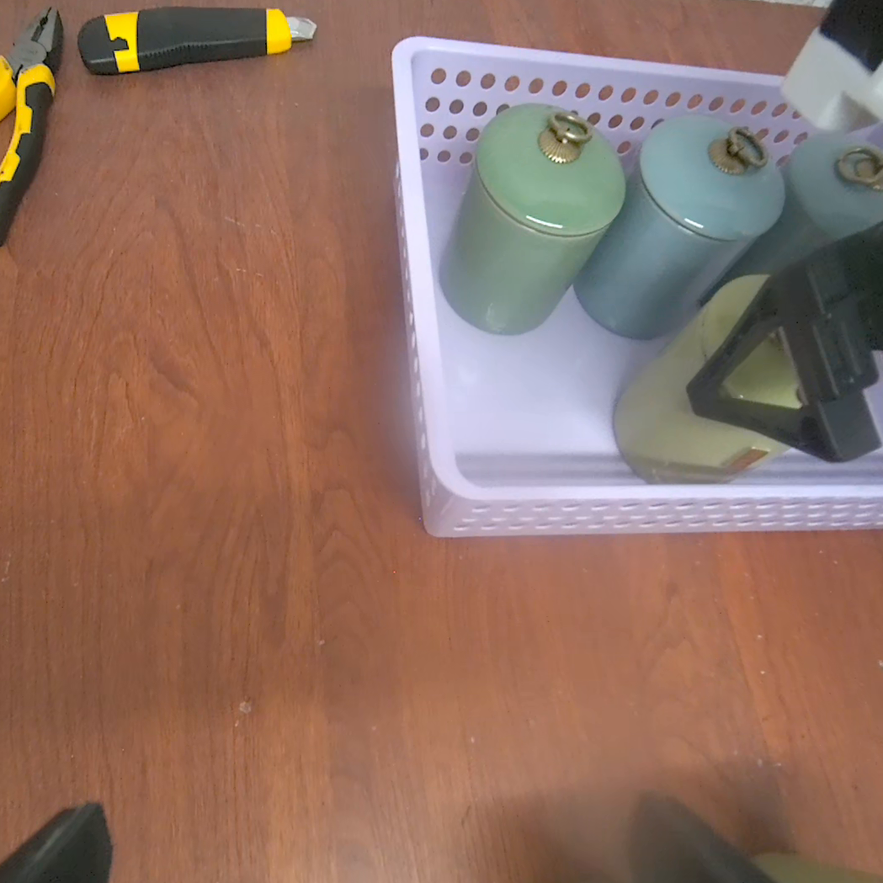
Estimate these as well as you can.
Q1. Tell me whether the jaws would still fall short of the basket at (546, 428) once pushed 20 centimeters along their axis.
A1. yes

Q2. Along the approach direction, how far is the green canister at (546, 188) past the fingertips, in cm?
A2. 25.0 centimeters

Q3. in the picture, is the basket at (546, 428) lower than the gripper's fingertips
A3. no

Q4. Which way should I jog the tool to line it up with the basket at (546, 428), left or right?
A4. right

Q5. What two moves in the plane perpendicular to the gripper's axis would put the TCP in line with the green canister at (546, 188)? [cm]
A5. 8.5 centimeters right, then 9.0 centimeters up

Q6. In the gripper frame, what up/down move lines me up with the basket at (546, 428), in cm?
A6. 3.0 centimeters down

